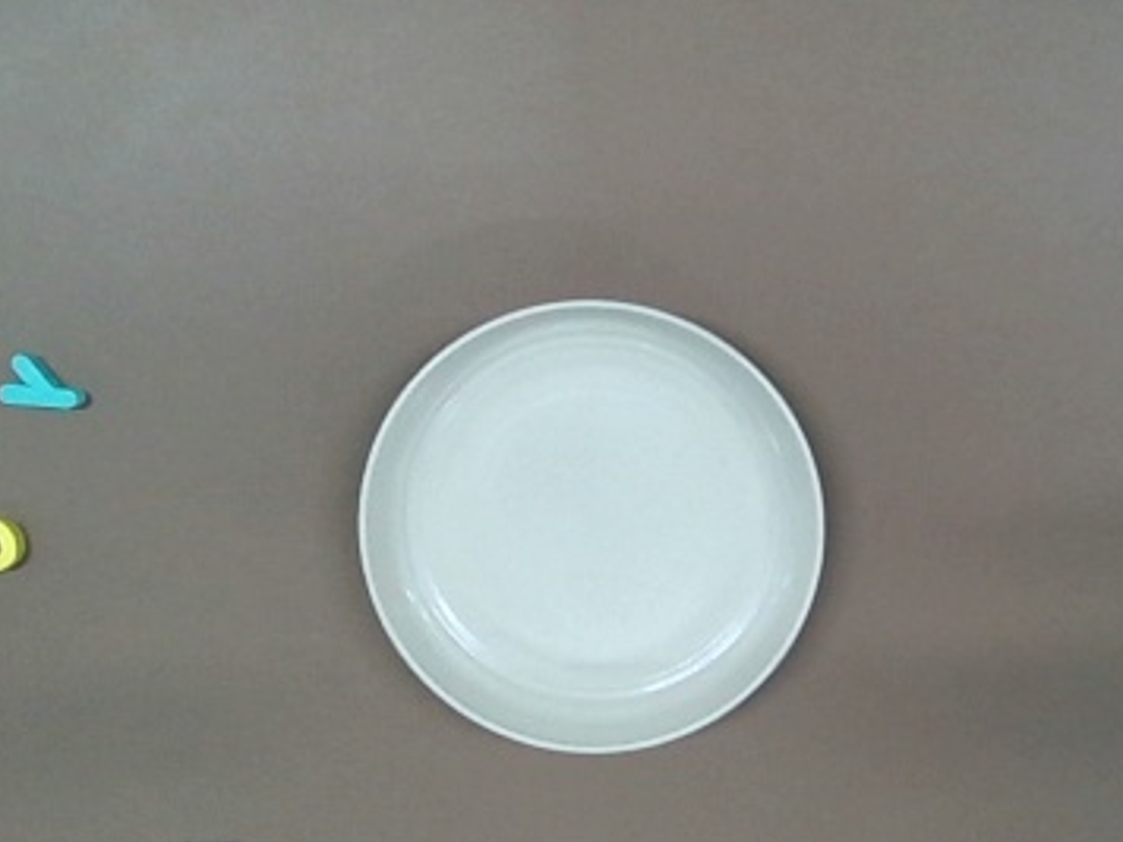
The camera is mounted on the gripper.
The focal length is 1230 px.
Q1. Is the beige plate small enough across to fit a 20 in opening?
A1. Yes

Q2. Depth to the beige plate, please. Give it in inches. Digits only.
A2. 21.3

